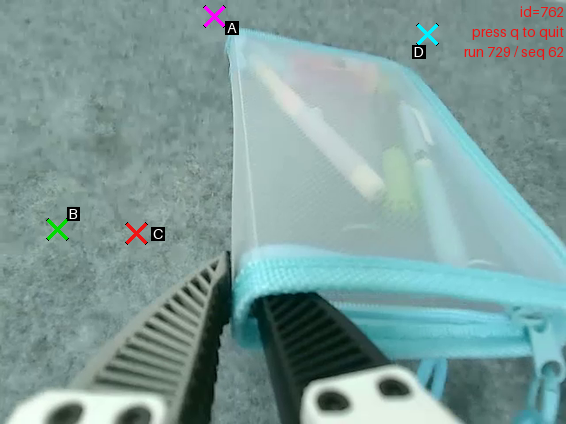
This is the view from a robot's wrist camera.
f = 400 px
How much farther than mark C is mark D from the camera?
approx. 4.9 inches

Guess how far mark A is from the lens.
approx. 10.7 inches

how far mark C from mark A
approx. 6.4 inches

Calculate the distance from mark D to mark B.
approx. 11.7 inches

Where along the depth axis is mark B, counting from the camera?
approx. 7.4 inches

